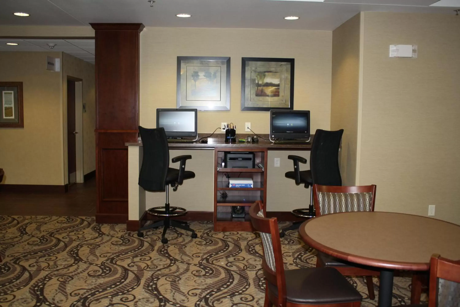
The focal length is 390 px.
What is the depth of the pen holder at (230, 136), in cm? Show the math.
Edges: (230, 128), (230, 142)
Physical size ~ 17.4 cm
Size in the image = 142 - 128 = 14 px
Distance from the camera = focal length * physical size / size in the image = 390 * 17.4 / 14 = 484.7 cm
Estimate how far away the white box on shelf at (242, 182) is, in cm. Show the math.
Edges: (228, 182), (253, 182)
Physical size ~ 29.0 cm
Size in the image = 253 - 228 = 25 px
Distance from the camera = focal length * physical size / size in the image = 390 * 29.0 / 25 = 452.4 cm
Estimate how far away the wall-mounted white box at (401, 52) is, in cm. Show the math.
Edges: (389, 50), (417, 51)
Physical size ~ 29.4 cm
Size in the image = sqrt((417 - 389)**2 + (51 - 50)**2) = 28 px
Distance from the camera = focal length * physical size / size in the image = 390 * 29.4 / 28 = 409.5 cm
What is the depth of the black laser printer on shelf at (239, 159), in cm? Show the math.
Edges: (224, 160), (255, 160)
Physical size ~ 36.4 cm
Size in the image = 255 - 224 = 31 px
Distance from the camera = focal length * physical size / size in the image = 390 * 36.4 / 31 = 457.9 cm
